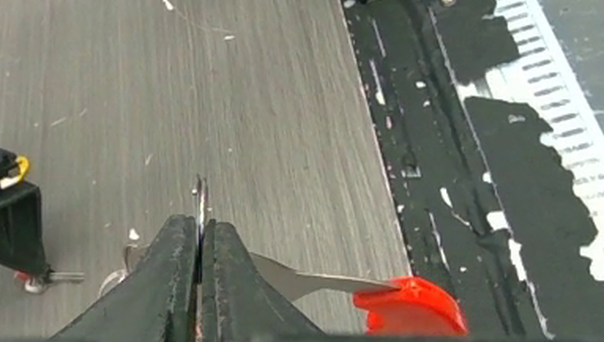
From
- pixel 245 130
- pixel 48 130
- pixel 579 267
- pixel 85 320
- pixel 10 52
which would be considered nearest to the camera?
pixel 85 320

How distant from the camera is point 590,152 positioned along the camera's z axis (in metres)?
0.430

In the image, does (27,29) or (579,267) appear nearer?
(579,267)

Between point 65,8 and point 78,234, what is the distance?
0.265 meters

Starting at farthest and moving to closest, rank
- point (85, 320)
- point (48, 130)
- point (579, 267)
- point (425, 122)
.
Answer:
point (48, 130) > point (425, 122) > point (579, 267) > point (85, 320)

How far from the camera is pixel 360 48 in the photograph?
1.714ft

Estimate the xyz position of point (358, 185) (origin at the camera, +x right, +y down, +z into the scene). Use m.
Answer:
(0.036, 0.009, 0.467)

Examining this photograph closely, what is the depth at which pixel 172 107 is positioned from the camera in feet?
1.812

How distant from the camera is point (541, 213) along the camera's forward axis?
0.420 meters

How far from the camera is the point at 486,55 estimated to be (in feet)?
1.581

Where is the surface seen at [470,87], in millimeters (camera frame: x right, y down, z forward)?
(111, -57, 476)

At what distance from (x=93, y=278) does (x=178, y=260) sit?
0.412 m

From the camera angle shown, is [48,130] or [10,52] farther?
[10,52]

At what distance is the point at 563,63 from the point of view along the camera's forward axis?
0.463m

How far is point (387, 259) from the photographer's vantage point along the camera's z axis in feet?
1.436

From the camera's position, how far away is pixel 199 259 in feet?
0.392

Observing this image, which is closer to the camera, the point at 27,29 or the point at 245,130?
the point at 245,130

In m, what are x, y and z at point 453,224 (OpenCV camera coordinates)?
(0.091, 0.032, 0.435)

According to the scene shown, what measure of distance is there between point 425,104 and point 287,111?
10.0 cm

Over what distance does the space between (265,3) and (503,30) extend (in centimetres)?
19.5

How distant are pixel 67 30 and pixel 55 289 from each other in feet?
0.896

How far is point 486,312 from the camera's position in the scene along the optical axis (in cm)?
40.5

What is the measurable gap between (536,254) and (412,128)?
0.383 feet
